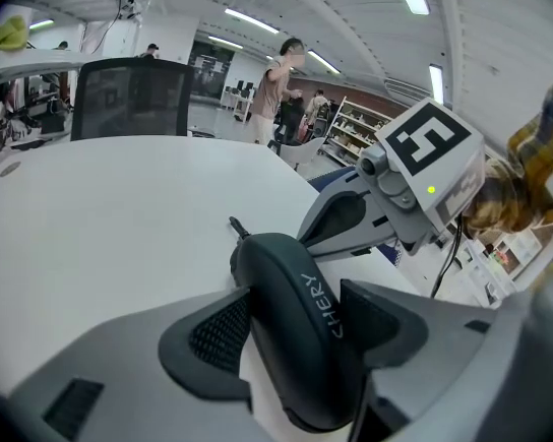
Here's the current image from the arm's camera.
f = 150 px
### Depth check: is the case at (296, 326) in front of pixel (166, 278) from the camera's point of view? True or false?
true

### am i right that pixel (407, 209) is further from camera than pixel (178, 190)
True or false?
false

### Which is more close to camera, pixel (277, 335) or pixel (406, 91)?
pixel (277, 335)

